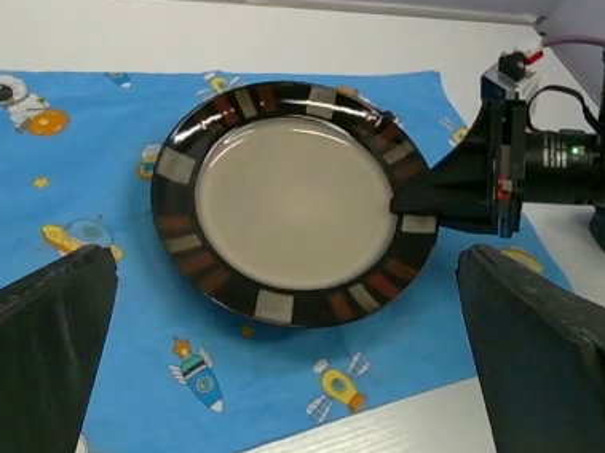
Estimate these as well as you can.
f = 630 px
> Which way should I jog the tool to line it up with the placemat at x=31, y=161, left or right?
left
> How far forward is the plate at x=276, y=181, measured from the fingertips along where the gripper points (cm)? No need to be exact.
26
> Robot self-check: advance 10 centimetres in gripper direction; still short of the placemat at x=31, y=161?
Yep
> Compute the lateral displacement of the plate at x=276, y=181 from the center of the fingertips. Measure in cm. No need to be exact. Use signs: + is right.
-2
